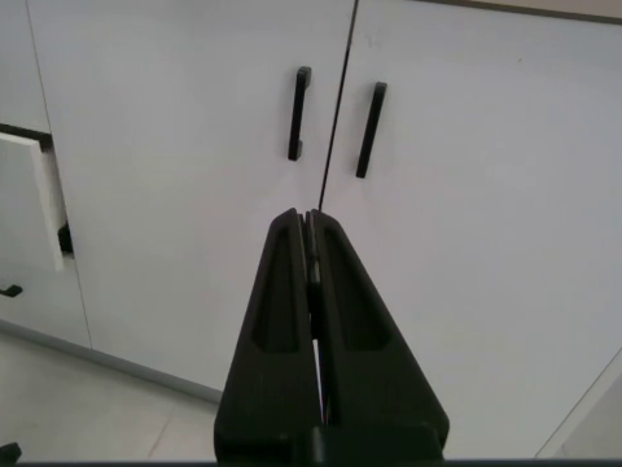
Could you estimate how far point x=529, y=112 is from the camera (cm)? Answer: about 45.8 cm
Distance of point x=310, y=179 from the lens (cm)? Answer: about 54.5 cm
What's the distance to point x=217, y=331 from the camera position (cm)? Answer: about 72.7 cm
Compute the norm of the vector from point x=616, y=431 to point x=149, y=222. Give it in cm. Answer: about 95.9 cm
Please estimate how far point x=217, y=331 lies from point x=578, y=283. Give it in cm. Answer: about 54.1 cm
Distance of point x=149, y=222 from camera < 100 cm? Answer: yes
